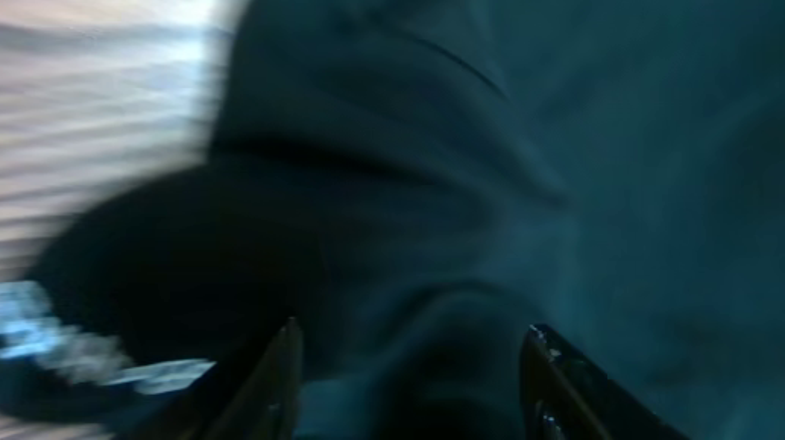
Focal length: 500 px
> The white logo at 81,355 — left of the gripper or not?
Yes.
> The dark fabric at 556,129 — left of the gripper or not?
No.
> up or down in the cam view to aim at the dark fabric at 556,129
Up.
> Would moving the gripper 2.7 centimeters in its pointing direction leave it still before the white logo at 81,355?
No.
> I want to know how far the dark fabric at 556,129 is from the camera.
Roughly 16.0 centimeters.
